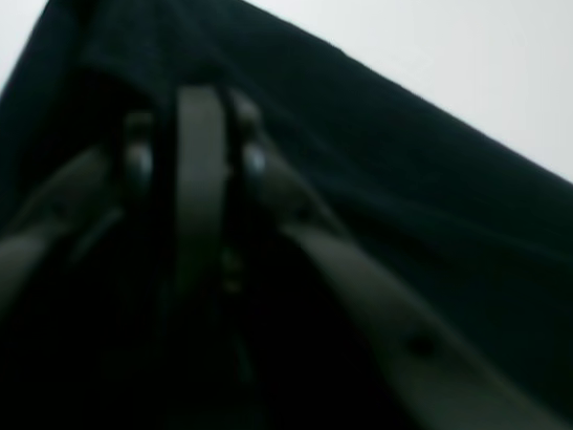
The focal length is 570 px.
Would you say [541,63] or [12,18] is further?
[541,63]

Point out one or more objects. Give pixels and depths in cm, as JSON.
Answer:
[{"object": "fabric", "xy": [439, 197], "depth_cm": 17.5}]

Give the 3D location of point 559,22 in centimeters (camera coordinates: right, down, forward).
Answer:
(9.1, -6.6, 20.8)

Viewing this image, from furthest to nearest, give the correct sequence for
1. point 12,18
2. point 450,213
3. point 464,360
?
1. point 450,213
2. point 12,18
3. point 464,360

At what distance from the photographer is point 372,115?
0.544 feet

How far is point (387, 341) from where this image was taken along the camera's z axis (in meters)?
0.07

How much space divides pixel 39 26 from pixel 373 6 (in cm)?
9.9

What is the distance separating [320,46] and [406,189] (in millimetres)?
48

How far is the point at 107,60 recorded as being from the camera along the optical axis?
0.418 feet

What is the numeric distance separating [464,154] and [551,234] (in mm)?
38

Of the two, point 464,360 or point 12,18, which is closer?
point 464,360

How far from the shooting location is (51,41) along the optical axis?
5.10 inches

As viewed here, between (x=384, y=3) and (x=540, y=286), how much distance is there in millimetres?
96

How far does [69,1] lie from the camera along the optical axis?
13.3cm

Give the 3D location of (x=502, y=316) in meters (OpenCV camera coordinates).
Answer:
(0.061, 0.029, 0.185)

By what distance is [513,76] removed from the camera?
0.20 metres

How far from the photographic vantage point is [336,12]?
16.8 centimetres

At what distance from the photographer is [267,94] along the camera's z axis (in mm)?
153
